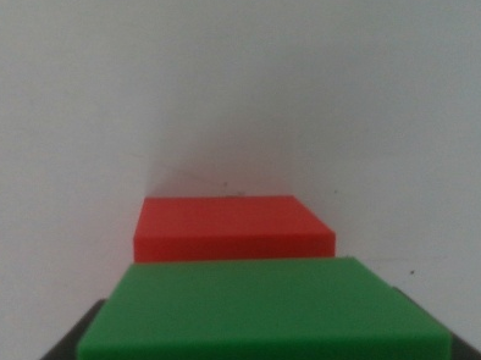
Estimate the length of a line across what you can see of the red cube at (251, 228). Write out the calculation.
Real size: about 5.3 cm
Endpoints: (135, 230), (327, 227)
Apparent size = sqrt((327 - 135)^2 + (230 - 227)^2) = 192 px
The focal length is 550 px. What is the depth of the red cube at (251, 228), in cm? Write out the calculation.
Distance = focal length * real size / apparent size = 550 * 5.3 / 192 = 15.2 cm
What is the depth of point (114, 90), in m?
0.168
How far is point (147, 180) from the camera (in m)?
0.174
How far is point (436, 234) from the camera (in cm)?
18.7
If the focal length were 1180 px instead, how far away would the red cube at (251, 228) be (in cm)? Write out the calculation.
Distance = focal length * real size / apparent size = 1180 * 5.3 / 192 = 32.6 cm
